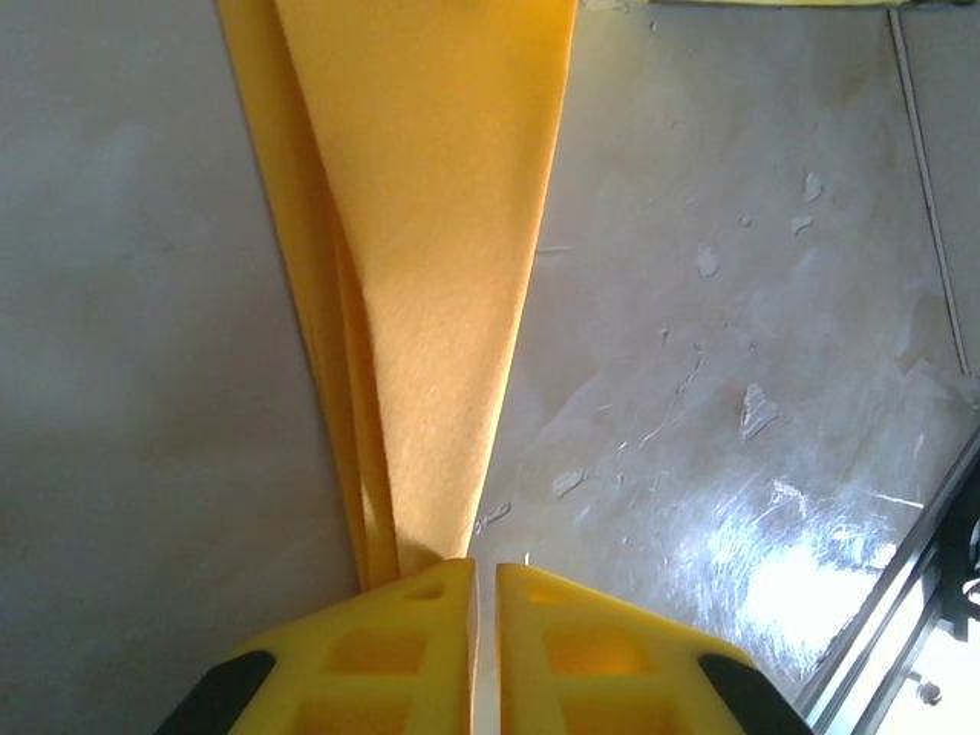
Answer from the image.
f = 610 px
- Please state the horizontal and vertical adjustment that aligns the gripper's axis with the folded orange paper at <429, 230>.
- left: 0.3 inches, up: 2.1 inches
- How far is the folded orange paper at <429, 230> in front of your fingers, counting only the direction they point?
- ~0.4 inches
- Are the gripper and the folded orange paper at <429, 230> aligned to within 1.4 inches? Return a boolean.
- false
